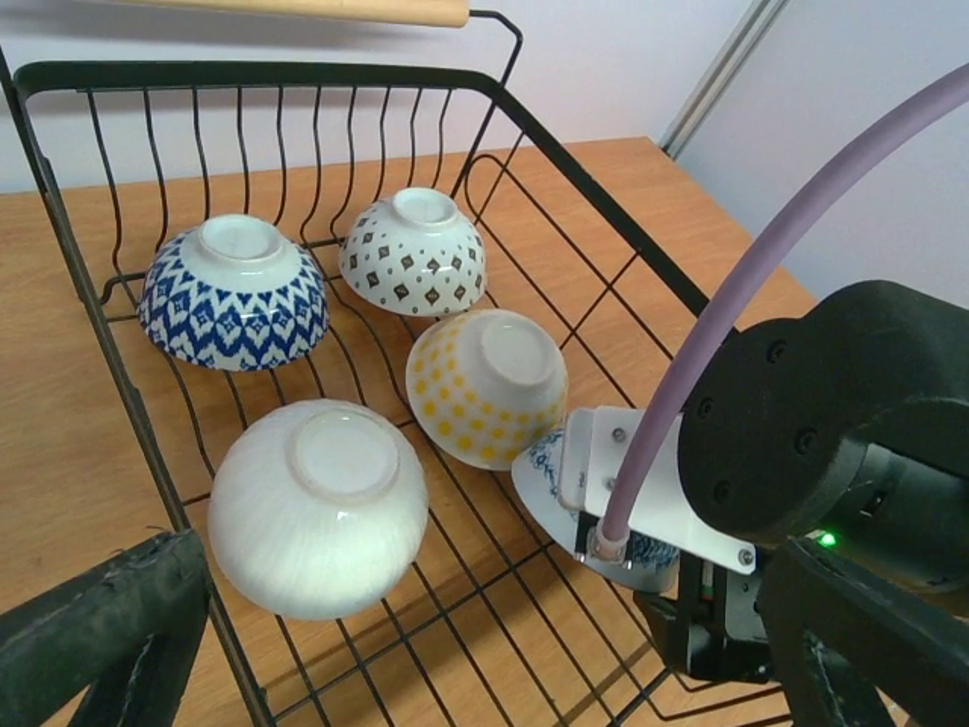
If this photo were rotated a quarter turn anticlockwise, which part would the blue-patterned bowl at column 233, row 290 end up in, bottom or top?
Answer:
Bottom
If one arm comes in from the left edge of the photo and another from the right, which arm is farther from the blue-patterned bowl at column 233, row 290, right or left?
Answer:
Right
